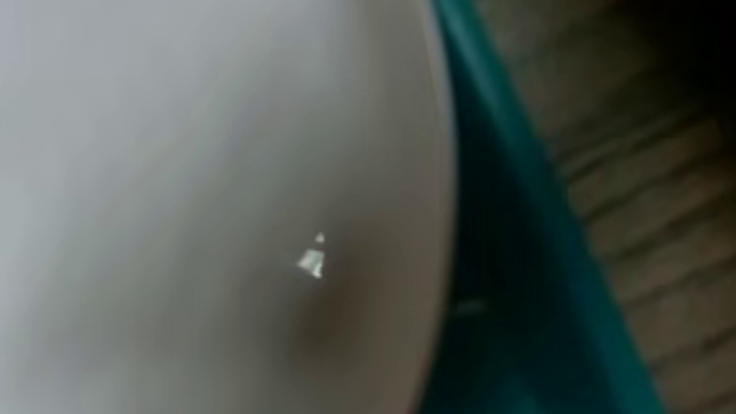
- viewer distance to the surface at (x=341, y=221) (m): 0.124
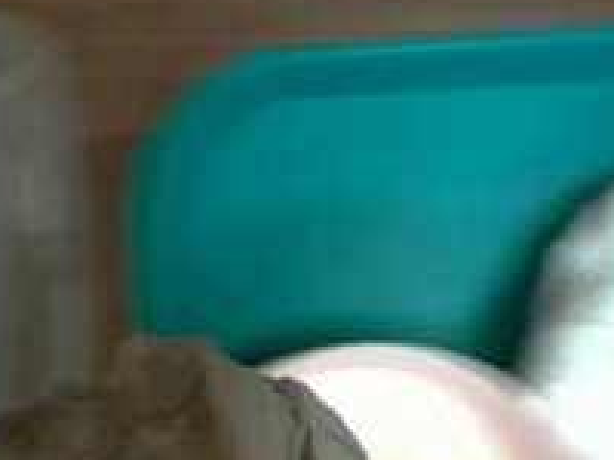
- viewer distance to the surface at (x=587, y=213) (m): 0.312
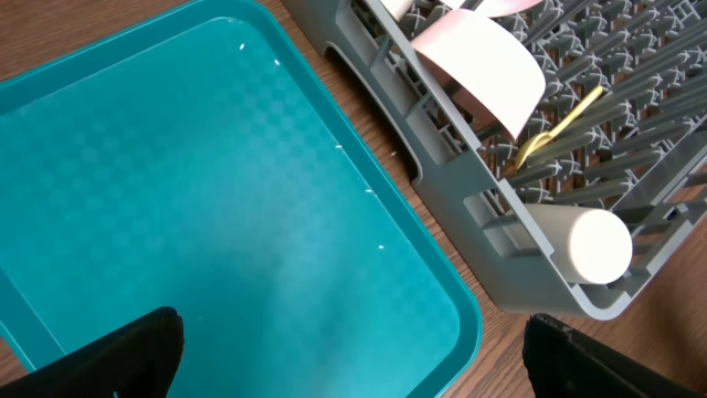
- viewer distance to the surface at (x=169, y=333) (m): 0.089
